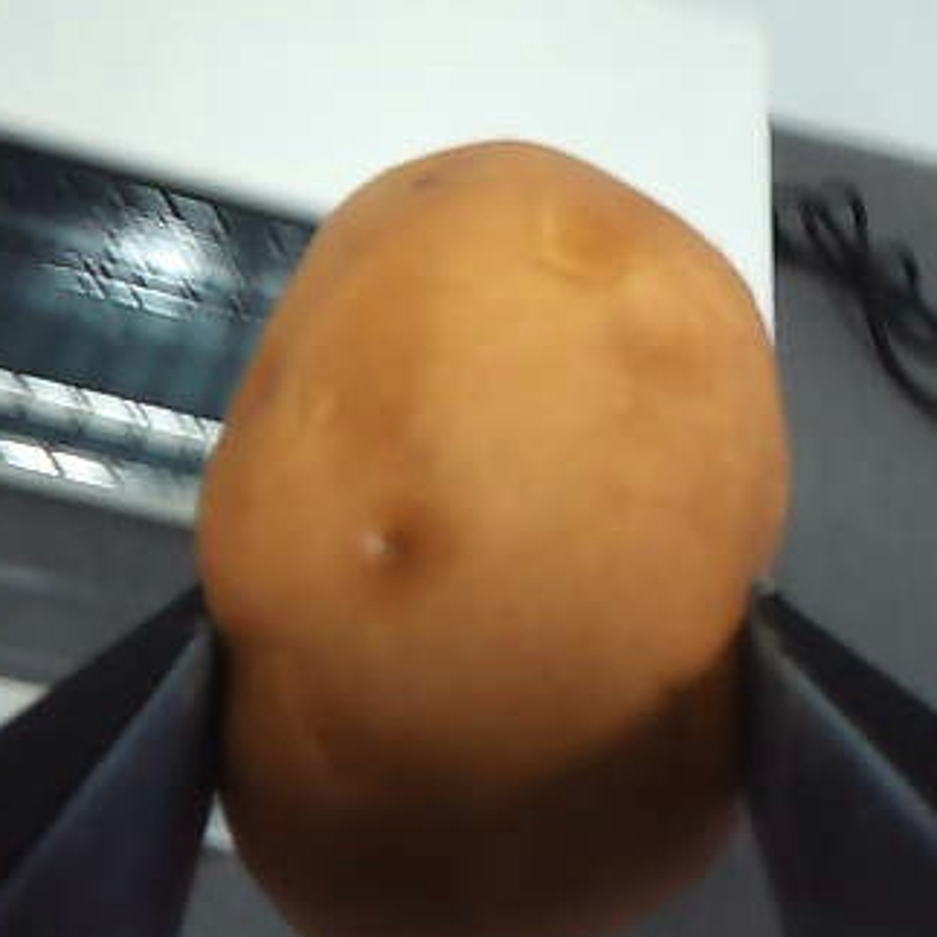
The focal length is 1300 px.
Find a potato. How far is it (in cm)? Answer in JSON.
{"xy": [494, 497], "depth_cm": 10.5}
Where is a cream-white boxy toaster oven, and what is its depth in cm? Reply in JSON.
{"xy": [62, 105], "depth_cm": 44.2}
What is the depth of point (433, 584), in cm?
10.4
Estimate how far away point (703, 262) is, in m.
0.13
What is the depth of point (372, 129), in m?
0.48
